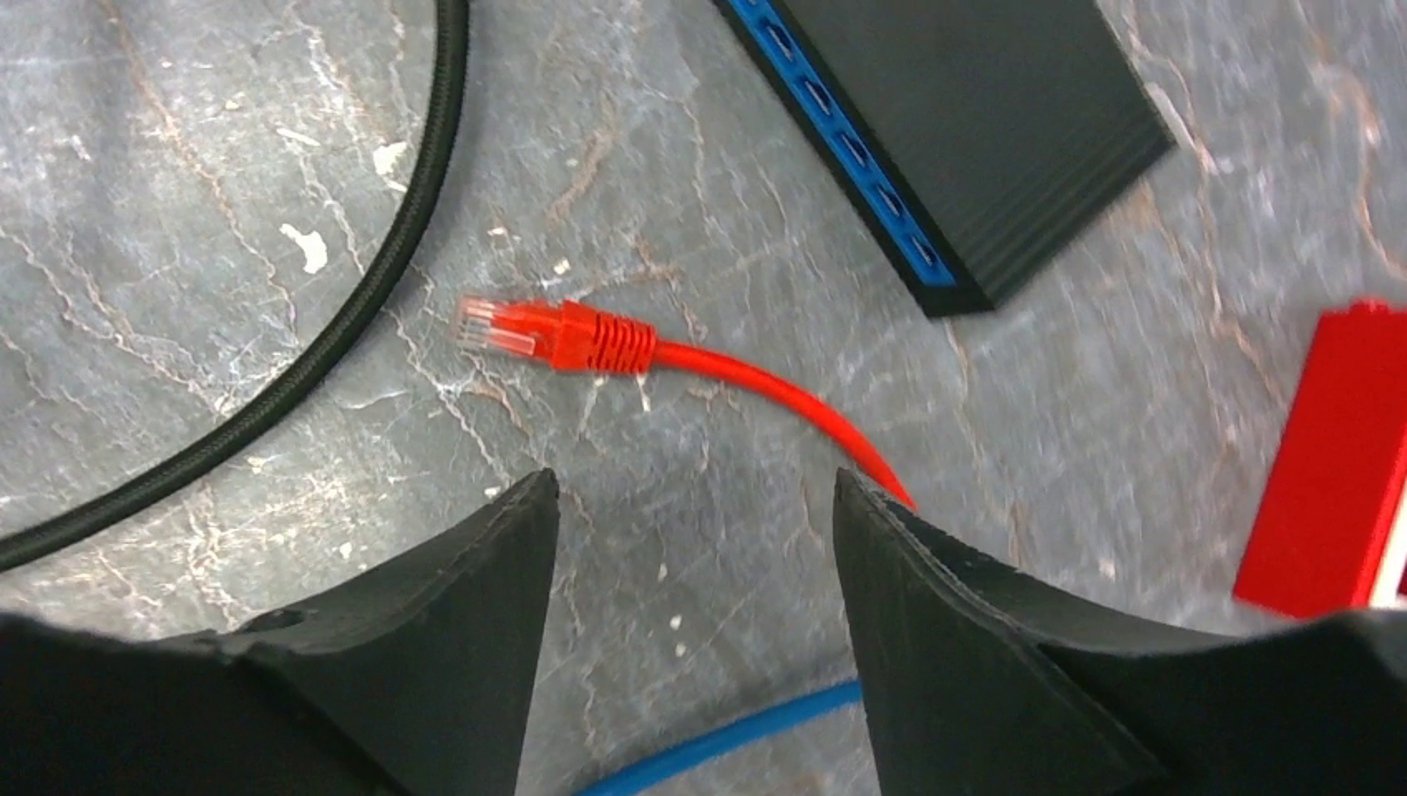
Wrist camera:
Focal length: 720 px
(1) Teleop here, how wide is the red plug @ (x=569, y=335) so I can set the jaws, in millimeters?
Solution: The red plug @ (x=569, y=335): about 13 mm.
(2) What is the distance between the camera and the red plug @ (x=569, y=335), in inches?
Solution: About 6.0 in from the camera.
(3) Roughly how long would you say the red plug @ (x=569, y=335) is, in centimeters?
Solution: close to 4.4 cm
